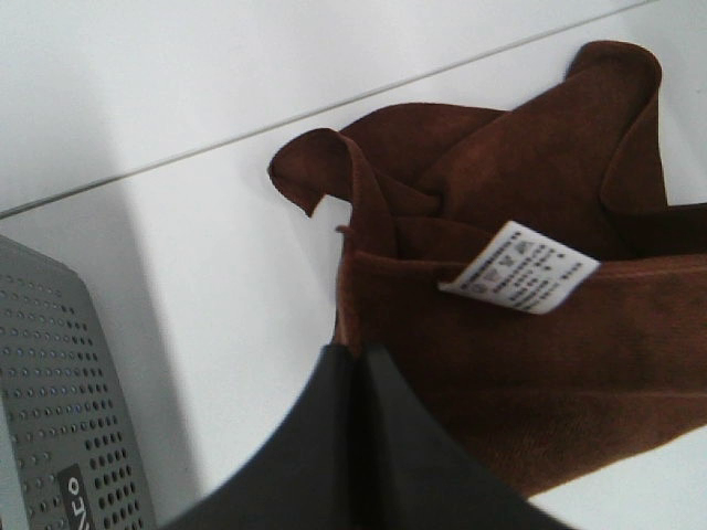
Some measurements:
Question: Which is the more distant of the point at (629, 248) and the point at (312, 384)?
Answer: I think the point at (629, 248).

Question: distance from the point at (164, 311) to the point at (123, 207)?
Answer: My estimate is 8.6 centimetres.

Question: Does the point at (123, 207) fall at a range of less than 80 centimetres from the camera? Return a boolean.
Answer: True

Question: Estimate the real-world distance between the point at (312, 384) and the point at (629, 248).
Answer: It's about 35.5 centimetres.

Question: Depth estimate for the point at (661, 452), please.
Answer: The depth is 36.6 centimetres.

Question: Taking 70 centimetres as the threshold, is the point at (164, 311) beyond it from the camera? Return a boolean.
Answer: False

